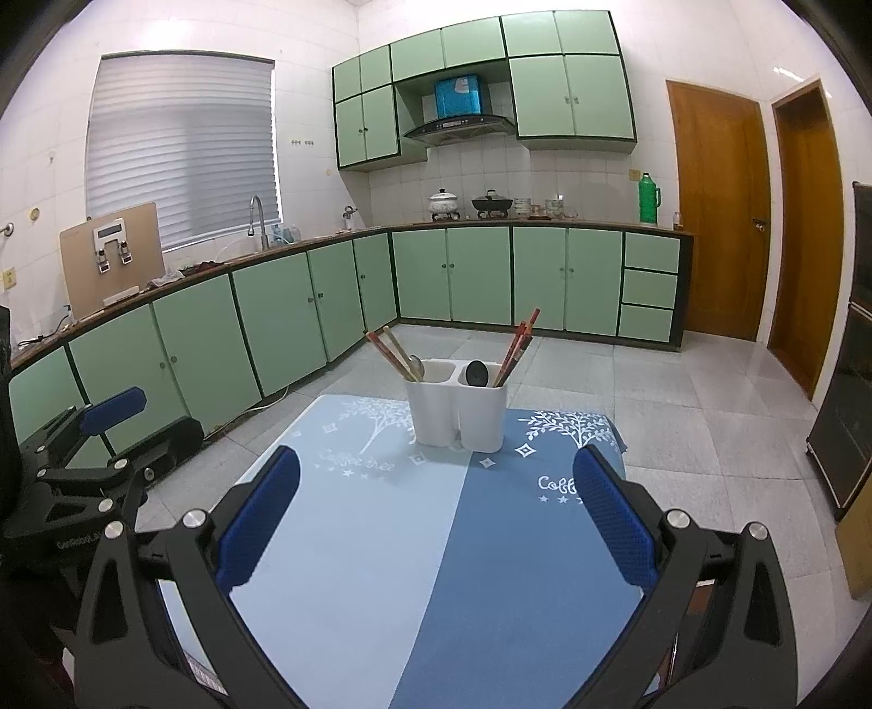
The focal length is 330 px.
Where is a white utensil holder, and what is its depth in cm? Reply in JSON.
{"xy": [449, 409], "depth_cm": 48.9}
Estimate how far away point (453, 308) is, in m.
2.46
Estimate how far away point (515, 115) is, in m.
1.74
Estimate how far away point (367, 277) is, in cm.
226.9
